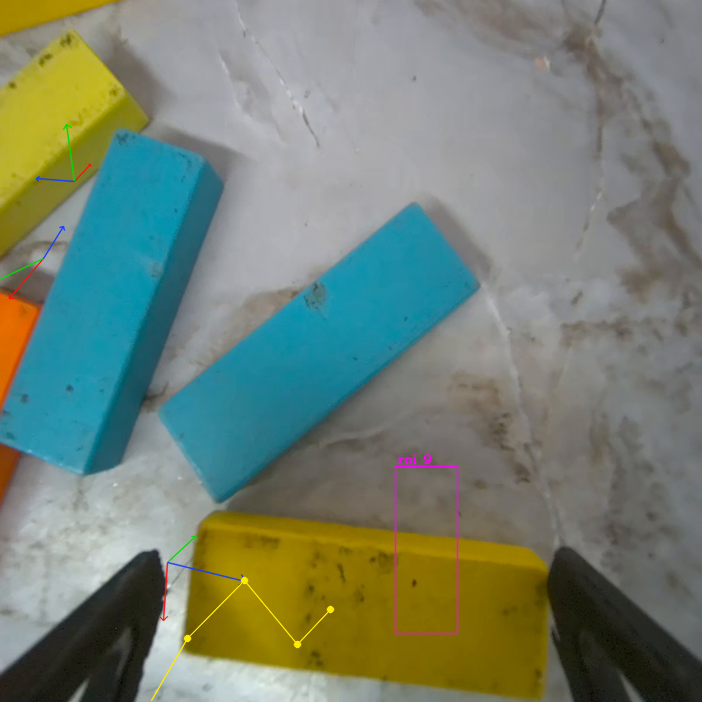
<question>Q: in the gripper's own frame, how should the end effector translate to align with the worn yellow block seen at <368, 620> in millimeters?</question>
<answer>right by 2mm / down by 7mm</answer>
